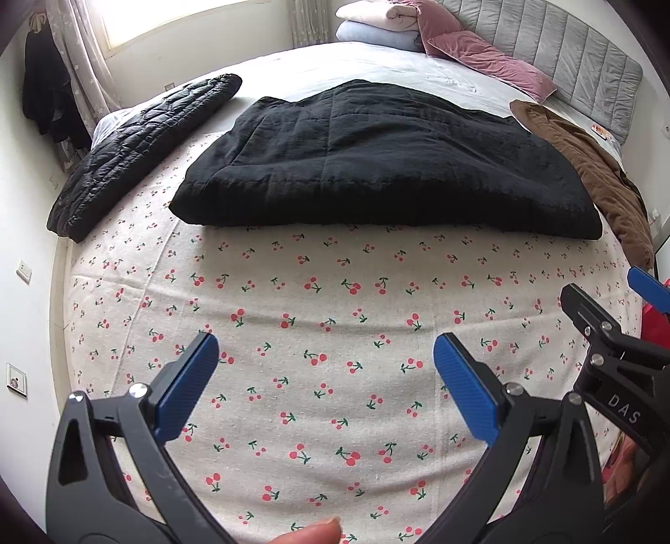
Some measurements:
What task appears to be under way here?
It looks like padded clothing or bedding is being folded or arranged on a bed.
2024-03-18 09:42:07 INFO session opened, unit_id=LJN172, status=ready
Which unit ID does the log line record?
The unit ID is LJN172.
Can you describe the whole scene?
A bed with a patterned cover stands in a room with pale walls, a bright window and curtains. Black and brown padded items lie across it, with pink pillows and folded bedding near the padded headboard. Black gripper arms with blue pads reach in from the bottom and right edges.
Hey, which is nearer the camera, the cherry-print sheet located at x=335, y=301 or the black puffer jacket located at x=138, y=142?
Of the cherry-print sheet located at x=335, y=301 and the black puffer jacket located at x=138, y=142, the camera is closer to the cherry-print sheet.
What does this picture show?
It shows a bed with dark padded items laid on it, seen past the black and blue fingers of a gripper.
